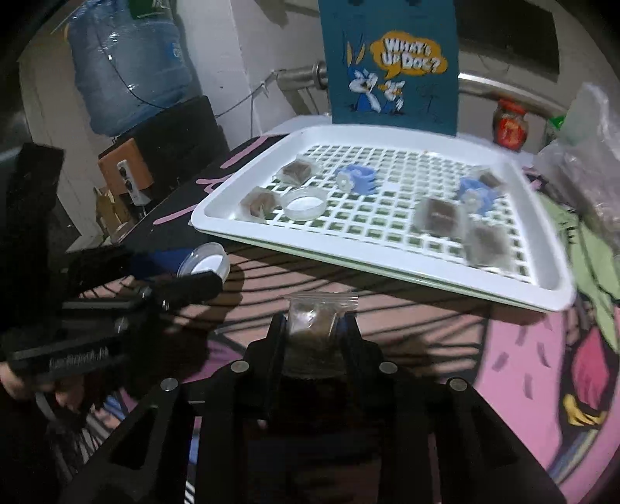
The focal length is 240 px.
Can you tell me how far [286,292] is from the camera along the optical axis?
0.550ft

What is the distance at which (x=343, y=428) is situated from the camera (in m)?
0.100

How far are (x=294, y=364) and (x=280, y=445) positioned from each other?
0.157 feet

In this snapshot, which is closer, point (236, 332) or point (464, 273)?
point (464, 273)

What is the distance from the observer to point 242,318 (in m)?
0.157

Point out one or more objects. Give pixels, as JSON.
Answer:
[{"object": "water bottle", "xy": [124, 66]}]

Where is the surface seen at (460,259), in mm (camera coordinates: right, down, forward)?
(107, 0, 148)

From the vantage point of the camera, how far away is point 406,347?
126 mm

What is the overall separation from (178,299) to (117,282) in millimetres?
179

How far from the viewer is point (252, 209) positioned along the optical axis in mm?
203

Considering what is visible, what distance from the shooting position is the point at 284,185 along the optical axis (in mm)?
251

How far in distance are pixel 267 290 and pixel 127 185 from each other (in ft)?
1.397

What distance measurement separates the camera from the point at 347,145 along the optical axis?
0.312 m

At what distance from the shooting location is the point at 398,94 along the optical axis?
347mm

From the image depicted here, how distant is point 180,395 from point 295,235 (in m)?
0.111

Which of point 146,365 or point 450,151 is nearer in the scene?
point 146,365

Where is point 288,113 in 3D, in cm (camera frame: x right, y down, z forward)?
(-6.4, -40.6, 56.8)

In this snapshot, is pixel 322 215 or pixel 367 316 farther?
pixel 322 215
